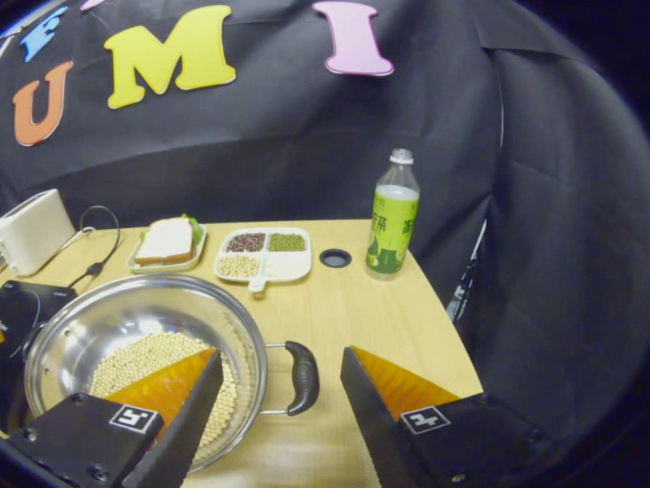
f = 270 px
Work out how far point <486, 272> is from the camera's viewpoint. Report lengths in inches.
27.8 inches
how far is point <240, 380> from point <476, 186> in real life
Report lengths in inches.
30.2 inches
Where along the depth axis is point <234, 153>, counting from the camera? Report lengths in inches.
22.7 inches
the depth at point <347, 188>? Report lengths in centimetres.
66.9 centimetres
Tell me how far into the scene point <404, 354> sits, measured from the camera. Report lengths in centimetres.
26.5 centimetres
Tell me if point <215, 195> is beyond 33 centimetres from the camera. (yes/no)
Yes
